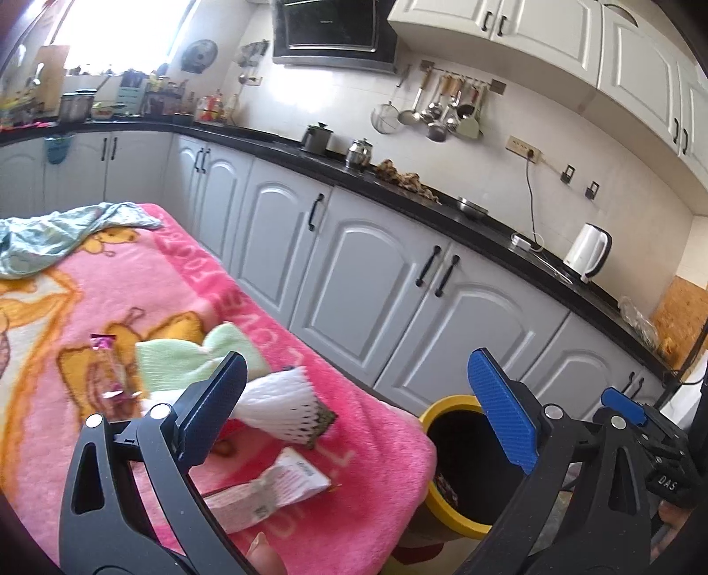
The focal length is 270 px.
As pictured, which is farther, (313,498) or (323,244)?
(323,244)

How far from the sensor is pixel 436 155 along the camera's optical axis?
3.733ft

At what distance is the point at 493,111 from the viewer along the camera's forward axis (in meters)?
0.953

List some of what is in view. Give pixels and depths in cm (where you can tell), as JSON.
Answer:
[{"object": "pale green foam net", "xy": [195, 354]}, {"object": "yellow-rimmed bin", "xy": [447, 405], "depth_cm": 40.5}, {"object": "crumpled white wrapper", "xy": [270, 491], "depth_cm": 15.1}, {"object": "grey-green cloth", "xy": [58, 232]}, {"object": "pink blanket", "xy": [146, 292], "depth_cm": 29.8}, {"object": "small pink-and-clear wrapper", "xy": [109, 376]}]

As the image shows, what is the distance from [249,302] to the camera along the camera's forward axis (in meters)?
0.384

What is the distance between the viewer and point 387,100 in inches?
45.59

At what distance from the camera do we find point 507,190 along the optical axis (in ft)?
3.368

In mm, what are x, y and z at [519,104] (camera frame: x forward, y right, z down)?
(879, 760, -812)

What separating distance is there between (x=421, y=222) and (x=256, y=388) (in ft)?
2.060

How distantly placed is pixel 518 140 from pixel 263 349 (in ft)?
4.177

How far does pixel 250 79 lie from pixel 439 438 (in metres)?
2.285

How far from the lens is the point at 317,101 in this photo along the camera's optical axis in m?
1.336

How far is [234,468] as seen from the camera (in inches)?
6.82

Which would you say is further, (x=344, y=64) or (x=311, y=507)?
(x=344, y=64)

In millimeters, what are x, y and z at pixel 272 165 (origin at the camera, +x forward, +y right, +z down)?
(901, -296, -425)

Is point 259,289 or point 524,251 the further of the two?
point 259,289

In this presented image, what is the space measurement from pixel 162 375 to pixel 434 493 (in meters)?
0.327

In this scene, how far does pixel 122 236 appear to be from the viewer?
37.4cm
